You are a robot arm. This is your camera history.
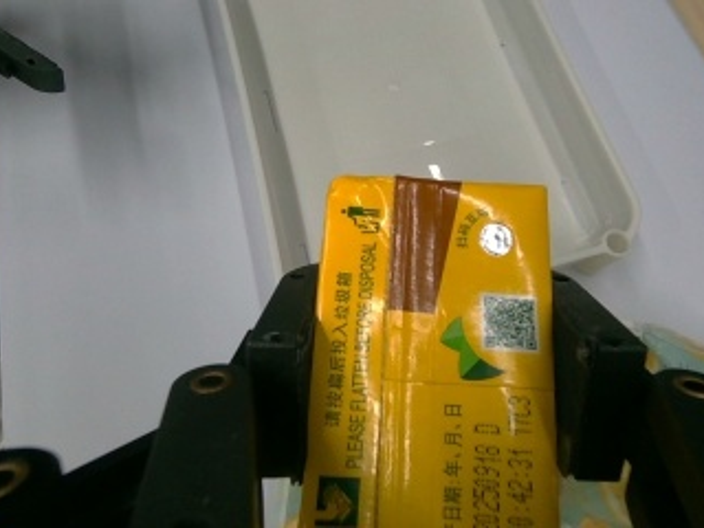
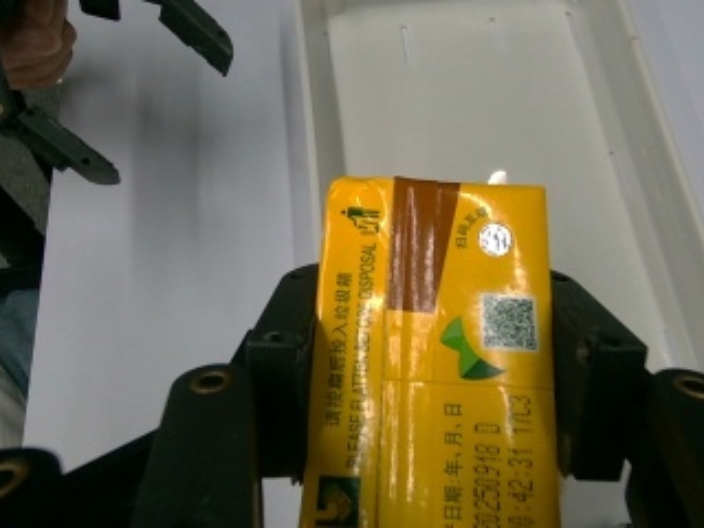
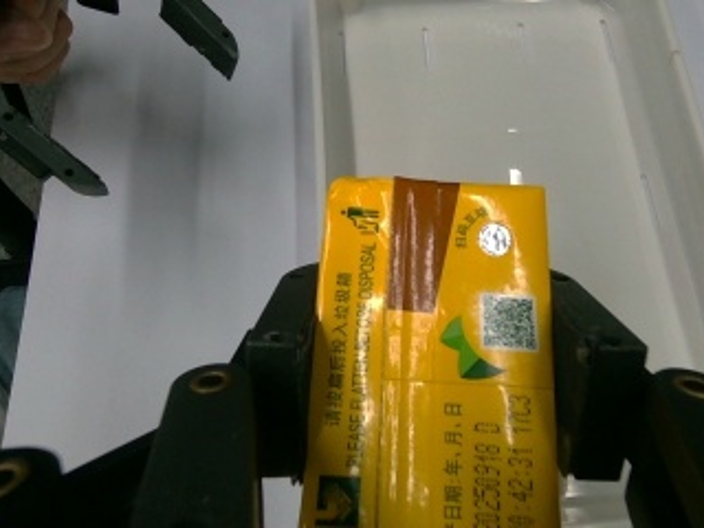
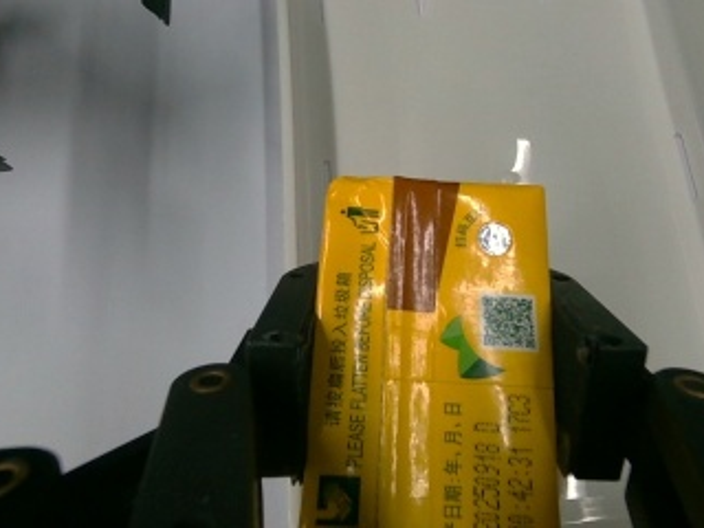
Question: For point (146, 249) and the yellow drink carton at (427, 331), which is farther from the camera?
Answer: point (146, 249)

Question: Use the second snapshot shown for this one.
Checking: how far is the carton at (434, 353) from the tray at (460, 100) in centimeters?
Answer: 27.0 cm

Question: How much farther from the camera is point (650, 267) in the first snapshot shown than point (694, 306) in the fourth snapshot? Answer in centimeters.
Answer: 8.6 cm

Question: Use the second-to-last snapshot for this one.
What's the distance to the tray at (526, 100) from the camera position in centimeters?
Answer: 29.1 cm

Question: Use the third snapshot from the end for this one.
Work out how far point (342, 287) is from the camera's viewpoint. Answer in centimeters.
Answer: 8.4 cm

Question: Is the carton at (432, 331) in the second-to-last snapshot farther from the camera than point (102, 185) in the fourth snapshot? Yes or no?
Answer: no

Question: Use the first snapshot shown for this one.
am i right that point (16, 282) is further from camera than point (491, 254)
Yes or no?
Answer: yes

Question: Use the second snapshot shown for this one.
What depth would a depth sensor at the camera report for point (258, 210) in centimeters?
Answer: 29.6 cm

